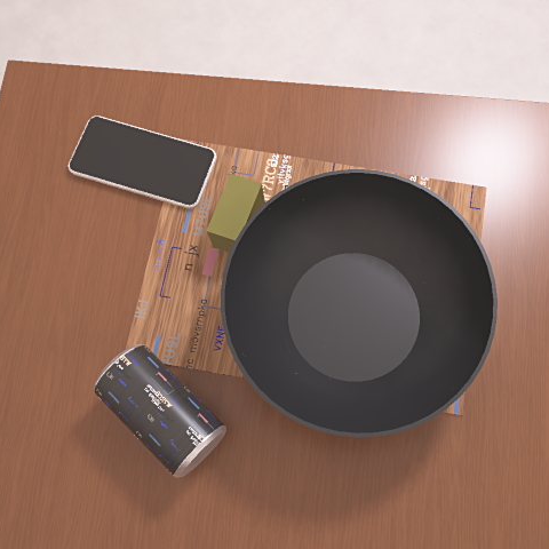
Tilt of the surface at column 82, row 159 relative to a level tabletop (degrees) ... 0
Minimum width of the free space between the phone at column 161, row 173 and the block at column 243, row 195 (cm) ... 3.3
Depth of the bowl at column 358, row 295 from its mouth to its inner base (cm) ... 8.2
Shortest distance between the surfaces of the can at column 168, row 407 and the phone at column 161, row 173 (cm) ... 16.4
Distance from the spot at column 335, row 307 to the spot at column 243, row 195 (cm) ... 15.2
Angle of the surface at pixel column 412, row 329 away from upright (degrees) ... 89
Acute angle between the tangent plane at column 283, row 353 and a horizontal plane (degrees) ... 41
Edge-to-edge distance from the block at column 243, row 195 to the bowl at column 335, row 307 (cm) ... 1.7
